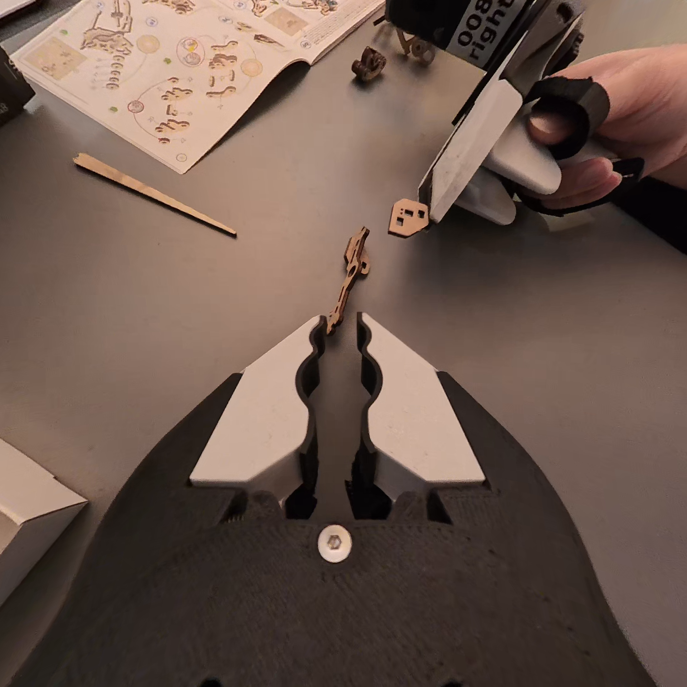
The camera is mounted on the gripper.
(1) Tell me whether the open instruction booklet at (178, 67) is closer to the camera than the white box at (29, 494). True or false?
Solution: False.
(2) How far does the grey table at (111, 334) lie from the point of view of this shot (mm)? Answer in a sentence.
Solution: The grey table at (111, 334) is at a depth of 149 mm.
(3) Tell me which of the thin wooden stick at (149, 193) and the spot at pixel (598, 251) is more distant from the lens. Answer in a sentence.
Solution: Looking at the thin wooden stick at (149, 193) and the spot at pixel (598, 251), the one further back is the spot at pixel (598, 251).
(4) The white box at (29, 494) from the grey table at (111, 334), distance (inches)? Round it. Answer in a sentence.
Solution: Measured point to point, the white box at (29, 494) and the grey table at (111, 334) are 3 in apart.
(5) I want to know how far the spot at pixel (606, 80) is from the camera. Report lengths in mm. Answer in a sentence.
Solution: The z-distance from the camera to the spot at pixel (606, 80) is 145 mm.
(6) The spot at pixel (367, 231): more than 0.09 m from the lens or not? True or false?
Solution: True.
